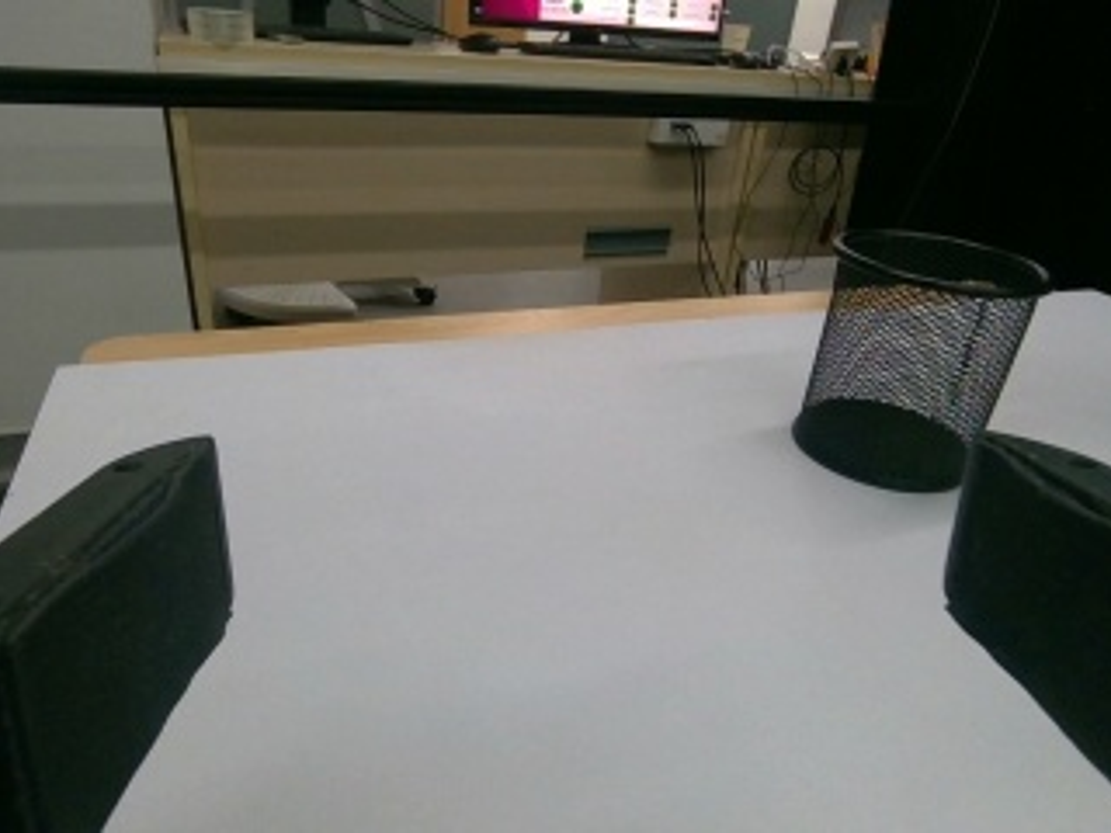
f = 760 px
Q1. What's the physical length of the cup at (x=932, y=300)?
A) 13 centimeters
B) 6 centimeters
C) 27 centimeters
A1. A)

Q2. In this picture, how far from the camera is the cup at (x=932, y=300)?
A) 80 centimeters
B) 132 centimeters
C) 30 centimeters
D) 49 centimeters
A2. C)

